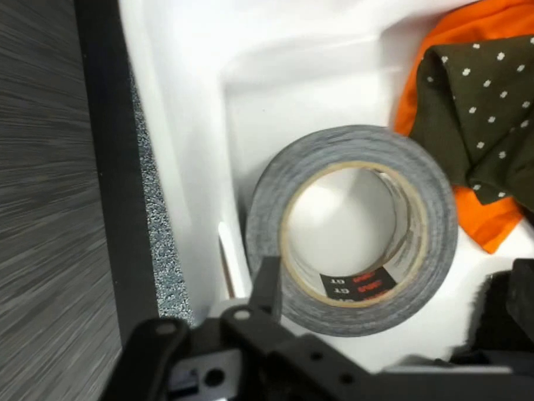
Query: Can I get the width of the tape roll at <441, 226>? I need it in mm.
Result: about 115 mm
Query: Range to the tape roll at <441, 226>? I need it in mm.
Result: about 237 mm
